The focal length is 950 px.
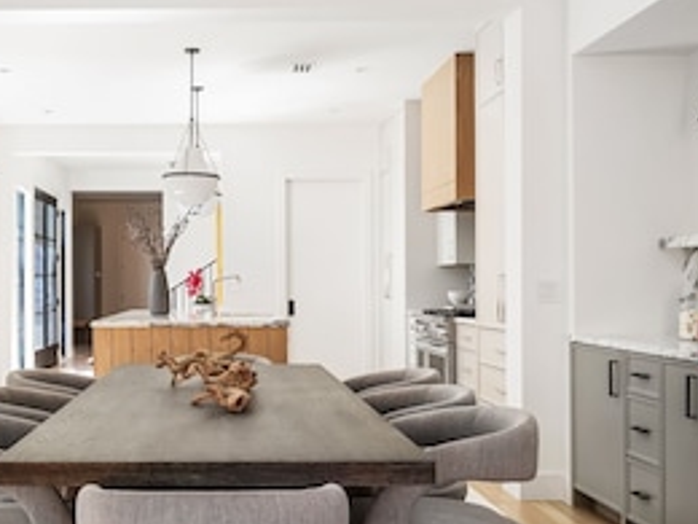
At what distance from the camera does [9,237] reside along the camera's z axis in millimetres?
9429

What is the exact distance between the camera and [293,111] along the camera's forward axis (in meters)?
8.93

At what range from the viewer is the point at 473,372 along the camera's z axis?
6030mm

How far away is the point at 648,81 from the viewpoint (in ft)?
16.3

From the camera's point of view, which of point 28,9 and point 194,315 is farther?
point 194,315

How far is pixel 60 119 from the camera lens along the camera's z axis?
9117 millimetres

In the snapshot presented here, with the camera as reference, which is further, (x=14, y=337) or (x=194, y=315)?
(x=14, y=337)

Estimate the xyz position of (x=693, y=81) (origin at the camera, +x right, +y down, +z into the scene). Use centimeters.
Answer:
(163, -86, 491)

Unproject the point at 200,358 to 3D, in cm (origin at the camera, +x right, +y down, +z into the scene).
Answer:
(-51, 33, 318)

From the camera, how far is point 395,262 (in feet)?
28.9

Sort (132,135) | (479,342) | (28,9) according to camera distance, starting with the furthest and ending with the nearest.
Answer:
(132,135) → (479,342) → (28,9)

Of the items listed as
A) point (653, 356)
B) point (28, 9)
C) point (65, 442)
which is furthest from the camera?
point (28, 9)

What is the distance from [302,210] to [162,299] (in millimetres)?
3444

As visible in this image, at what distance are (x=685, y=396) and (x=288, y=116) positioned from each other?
240 inches

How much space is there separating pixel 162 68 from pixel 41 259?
201 inches

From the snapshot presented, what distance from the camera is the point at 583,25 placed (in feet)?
15.9

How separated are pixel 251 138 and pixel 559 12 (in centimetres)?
500

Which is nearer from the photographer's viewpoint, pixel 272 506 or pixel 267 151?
pixel 272 506

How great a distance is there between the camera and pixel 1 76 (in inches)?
285

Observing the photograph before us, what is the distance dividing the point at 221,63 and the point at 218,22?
1658mm

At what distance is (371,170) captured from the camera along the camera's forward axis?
384 inches

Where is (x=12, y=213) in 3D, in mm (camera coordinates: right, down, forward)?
(-3492, -505, 9478)

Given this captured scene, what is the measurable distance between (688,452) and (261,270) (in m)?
6.37
